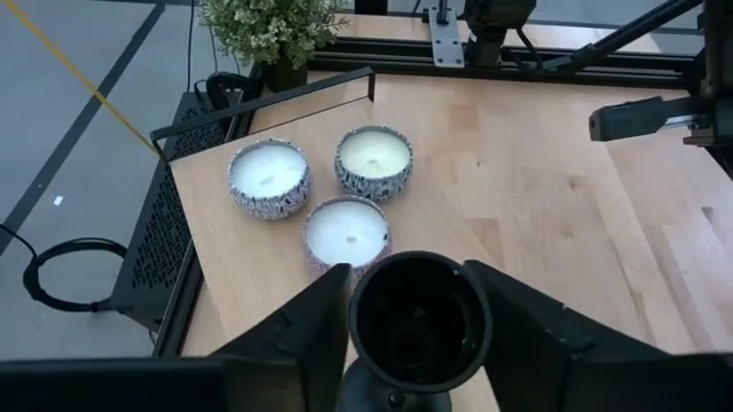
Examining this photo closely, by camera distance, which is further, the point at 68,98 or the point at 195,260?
the point at 68,98

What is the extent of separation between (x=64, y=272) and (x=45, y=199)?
396 mm

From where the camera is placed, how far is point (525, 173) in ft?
1.69

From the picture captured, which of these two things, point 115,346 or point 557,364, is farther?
point 115,346

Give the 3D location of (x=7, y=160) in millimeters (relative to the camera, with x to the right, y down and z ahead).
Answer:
(-1581, -215, 1606)

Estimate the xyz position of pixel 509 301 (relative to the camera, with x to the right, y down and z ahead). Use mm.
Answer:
(29, 19, 78)

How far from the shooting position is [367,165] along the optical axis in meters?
0.28

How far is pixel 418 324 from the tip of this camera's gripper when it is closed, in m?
0.01

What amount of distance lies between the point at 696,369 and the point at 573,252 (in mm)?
465

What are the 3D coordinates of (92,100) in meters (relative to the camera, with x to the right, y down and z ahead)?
(-1.383, -0.549, 1.831)

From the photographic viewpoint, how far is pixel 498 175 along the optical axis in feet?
1.68

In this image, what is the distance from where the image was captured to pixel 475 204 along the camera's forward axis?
19.12 inches

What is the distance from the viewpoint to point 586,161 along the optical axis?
531mm

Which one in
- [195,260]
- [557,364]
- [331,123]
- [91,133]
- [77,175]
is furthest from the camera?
[91,133]

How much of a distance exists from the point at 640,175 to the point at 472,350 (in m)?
0.57

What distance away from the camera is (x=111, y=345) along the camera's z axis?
1.20 m

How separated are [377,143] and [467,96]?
1.200 ft

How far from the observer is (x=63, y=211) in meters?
1.48

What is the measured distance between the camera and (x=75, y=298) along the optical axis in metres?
1.27

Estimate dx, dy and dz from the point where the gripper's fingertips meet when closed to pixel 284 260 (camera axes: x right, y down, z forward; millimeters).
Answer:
(-72, 18, 163)

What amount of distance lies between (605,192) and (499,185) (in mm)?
144

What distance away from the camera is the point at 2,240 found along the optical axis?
139.6 centimetres

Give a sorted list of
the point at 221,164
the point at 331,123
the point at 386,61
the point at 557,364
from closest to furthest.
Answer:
the point at 557,364, the point at 221,164, the point at 331,123, the point at 386,61

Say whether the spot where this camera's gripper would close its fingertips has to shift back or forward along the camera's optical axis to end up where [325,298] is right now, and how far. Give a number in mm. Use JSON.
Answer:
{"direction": "back", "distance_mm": 29}

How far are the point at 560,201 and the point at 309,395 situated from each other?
1.654 ft

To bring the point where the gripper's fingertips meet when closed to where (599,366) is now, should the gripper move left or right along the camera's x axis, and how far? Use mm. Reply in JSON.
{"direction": "right", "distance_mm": 22}

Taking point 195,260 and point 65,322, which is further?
point 65,322
